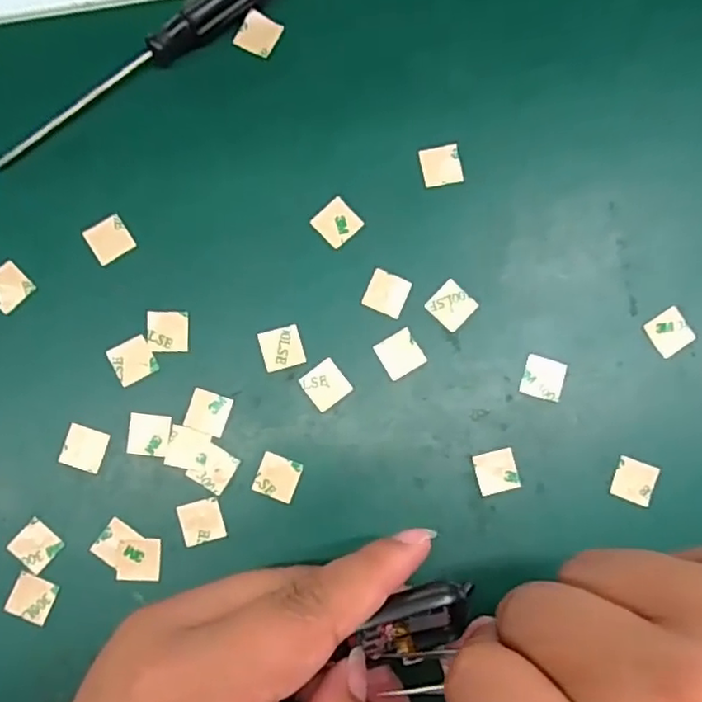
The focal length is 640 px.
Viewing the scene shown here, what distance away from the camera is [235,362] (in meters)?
0.240

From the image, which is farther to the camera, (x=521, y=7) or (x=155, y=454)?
(x=521, y=7)

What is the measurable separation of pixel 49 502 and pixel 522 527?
176 millimetres

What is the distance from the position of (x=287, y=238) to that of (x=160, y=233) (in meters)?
0.049

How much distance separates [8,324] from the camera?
0.236m

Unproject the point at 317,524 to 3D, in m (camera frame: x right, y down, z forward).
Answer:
(-0.013, 0.065, 0.232)

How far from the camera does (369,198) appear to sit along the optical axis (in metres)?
0.257

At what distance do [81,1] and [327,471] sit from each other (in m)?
0.211

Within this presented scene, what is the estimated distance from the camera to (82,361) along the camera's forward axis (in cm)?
23.6

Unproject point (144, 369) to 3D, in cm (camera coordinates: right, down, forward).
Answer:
(-7.8, 0.7, 23.5)

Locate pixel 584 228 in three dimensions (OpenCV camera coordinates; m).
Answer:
(0.091, -0.047, 0.264)

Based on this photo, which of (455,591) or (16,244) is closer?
(455,591)

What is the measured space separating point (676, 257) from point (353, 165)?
13.2 centimetres

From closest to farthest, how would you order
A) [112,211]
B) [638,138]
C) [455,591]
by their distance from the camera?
[455,591] → [112,211] → [638,138]

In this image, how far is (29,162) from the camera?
0.804 ft

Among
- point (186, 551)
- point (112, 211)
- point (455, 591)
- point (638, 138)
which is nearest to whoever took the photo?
point (455, 591)

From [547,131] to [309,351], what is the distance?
12.9 cm

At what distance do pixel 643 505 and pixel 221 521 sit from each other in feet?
0.518

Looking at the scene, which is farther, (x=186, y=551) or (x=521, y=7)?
(x=521, y=7)

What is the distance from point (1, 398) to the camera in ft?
0.757

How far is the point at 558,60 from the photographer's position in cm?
27.4

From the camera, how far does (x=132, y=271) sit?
24.3 cm

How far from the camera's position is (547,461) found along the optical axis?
0.798 ft
